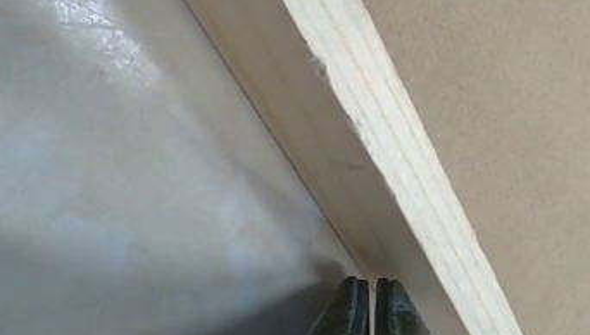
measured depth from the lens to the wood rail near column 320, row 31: 11.2 cm.
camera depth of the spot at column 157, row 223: 11.7 cm.
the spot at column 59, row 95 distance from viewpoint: 10.4 cm.
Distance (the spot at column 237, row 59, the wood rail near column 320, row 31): 1.7 cm.
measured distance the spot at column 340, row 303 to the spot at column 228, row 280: 2.0 cm.
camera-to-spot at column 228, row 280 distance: 12.8 cm.
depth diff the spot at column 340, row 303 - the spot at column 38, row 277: 2.5 cm.
